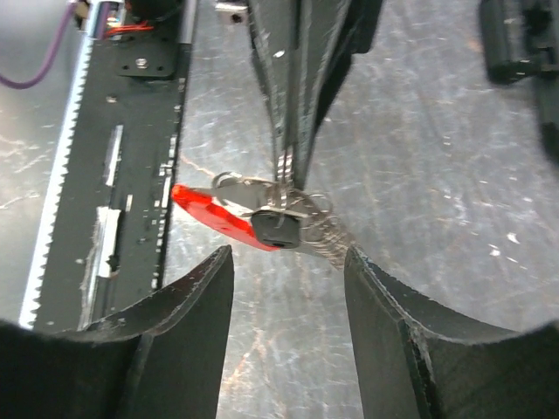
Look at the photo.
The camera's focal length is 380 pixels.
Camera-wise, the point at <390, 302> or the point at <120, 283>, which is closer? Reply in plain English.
Of the two, the point at <390, 302> and the point at <120, 283>, the one nearest the camera is the point at <390, 302>.
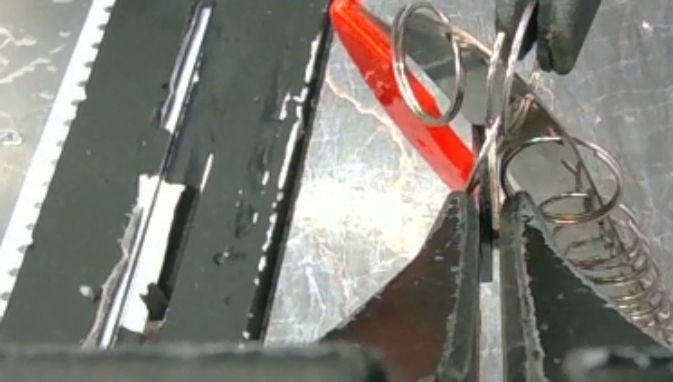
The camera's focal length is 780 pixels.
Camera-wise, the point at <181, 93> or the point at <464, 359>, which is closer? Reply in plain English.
Of the two, the point at <181, 93> and the point at <464, 359>, the one nearest the camera is the point at <464, 359>.
